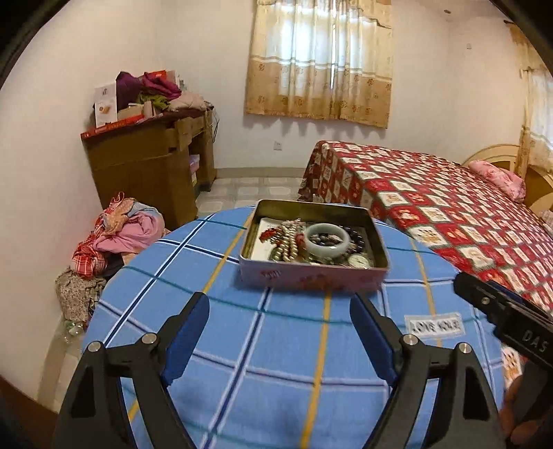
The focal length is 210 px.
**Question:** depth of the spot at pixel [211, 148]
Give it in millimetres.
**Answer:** 1856

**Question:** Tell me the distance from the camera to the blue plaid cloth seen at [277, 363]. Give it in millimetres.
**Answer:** 192

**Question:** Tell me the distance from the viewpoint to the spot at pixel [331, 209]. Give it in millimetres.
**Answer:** 367

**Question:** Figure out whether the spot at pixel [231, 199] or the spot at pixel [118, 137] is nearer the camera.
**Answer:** spot at pixel [118, 137]

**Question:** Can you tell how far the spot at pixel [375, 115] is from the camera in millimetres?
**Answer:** 1830

